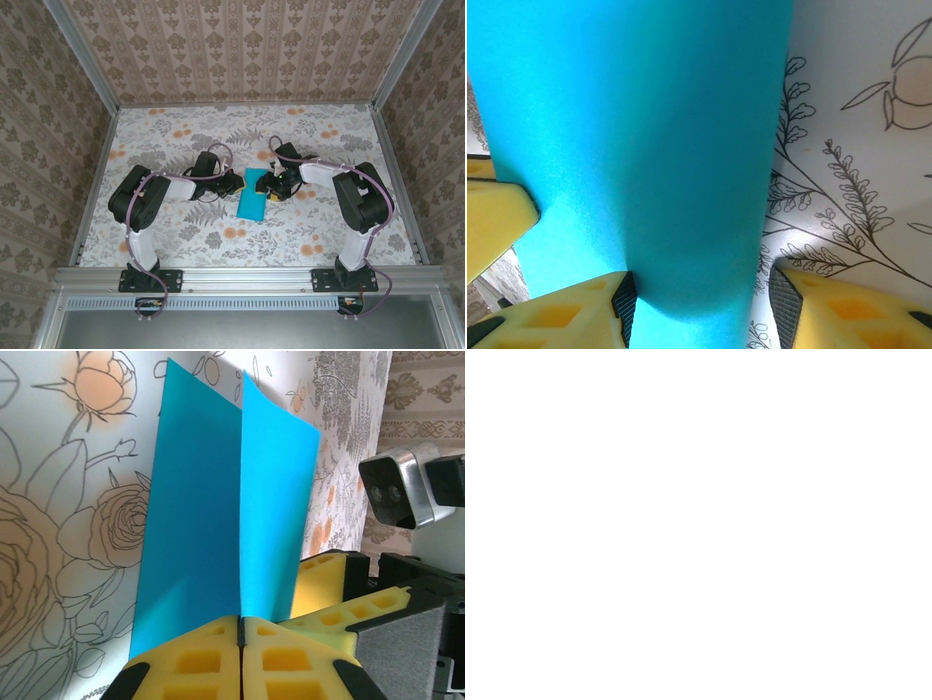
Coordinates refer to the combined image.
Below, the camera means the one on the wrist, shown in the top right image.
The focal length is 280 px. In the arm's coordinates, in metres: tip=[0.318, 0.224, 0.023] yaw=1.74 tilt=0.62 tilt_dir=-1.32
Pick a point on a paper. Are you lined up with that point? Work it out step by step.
Paper: at (634, 146)
Going straight down, the gripper lands at: (705, 282)
Offset right in the picture ~ -0.016 m
Offset up in the picture ~ 0.047 m
Picture right, in the arm's axes = (cos(yaw), sin(yaw)) = (cos(1.74), sin(1.74)) = (-0.168, 0.986)
Picture up, in the arm's axes = (-sin(yaw), cos(yaw)) = (-0.986, -0.168)
Move = offset right * picture right + offset up * picture up = -0.016 * (-0.168, 0.986) + 0.047 * (-0.986, -0.168) = (-0.044, -0.024) m
Target = tip + move = (0.318, 0.224) + (-0.044, -0.024) = (0.274, 0.200) m
Length of the move = sqrt((-0.044)**2 + (-0.024)**2) = 0.050 m
Lined up (within 0.02 m)? 0.050 >= 0.02, so no
